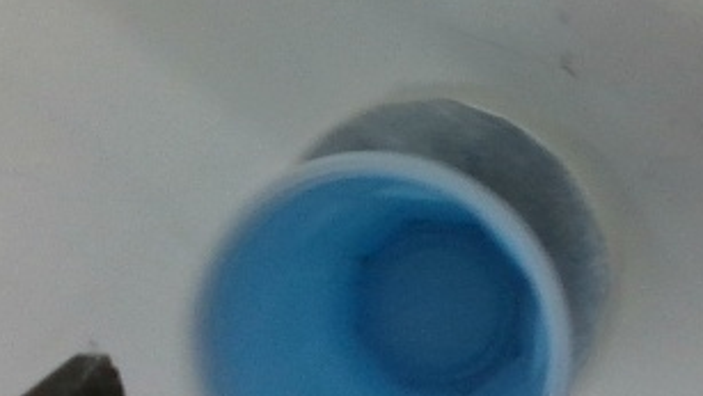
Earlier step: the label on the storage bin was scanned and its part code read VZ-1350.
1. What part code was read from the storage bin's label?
VZ-1350
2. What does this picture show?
It shows a blue cup seen from above, partly covering a grey round shape on a pale surface.
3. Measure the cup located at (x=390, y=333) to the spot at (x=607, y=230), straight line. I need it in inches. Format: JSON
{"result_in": 2.3}
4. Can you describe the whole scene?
A blue cup with a pale rim is seen from above, with its inside visible and no objects in it. Behind it is a grey round shape on a plain, pale surface. A small dark shape pokes in at the lower left corner, and the picture is rather blurry.
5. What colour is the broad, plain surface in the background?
It is a pale greyish white.
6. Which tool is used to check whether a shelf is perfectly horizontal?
A spirit level
